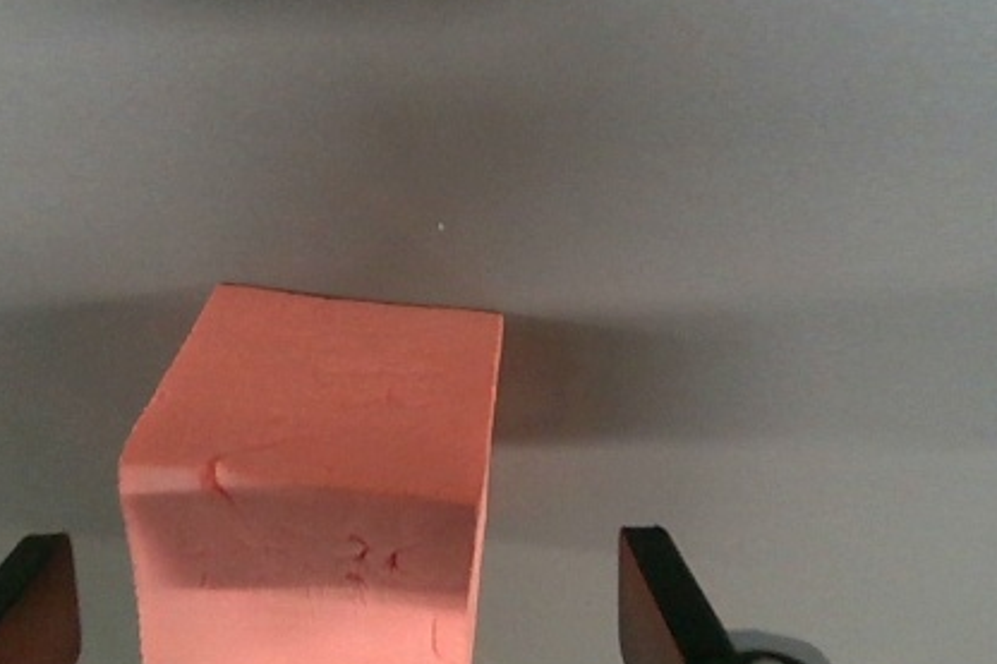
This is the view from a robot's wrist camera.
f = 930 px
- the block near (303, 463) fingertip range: 0.03 m
